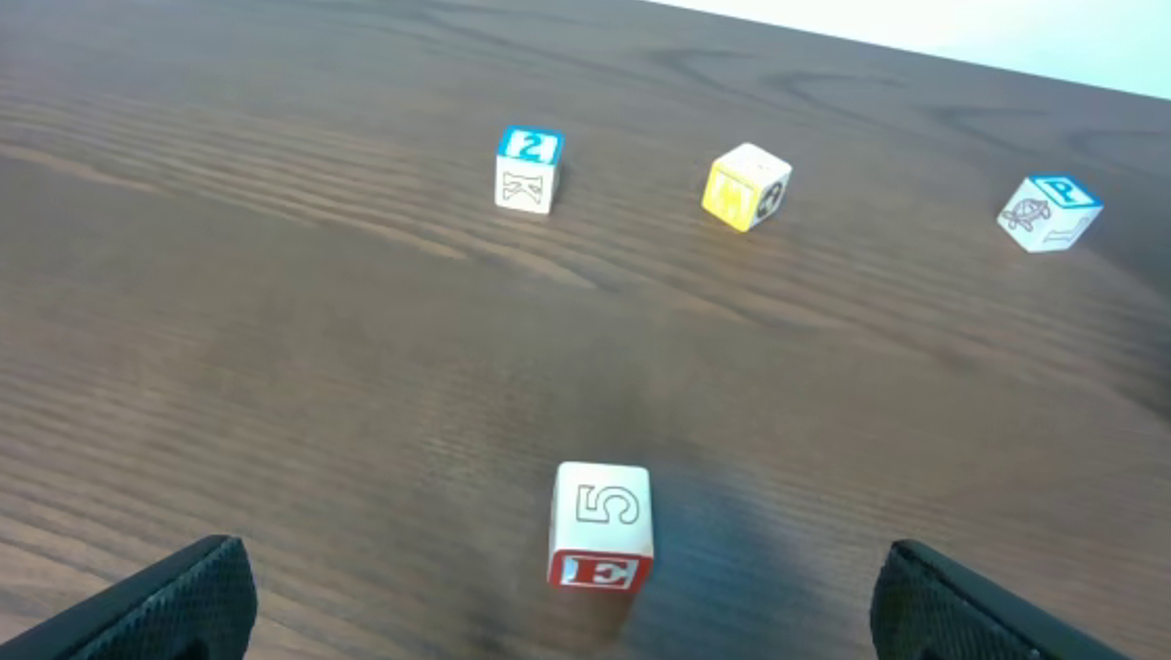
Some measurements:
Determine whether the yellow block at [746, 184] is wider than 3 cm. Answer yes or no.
yes
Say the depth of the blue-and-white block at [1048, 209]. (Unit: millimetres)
353
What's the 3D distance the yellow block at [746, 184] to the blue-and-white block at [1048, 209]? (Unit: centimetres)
16.5
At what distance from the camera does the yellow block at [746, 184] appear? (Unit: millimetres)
340
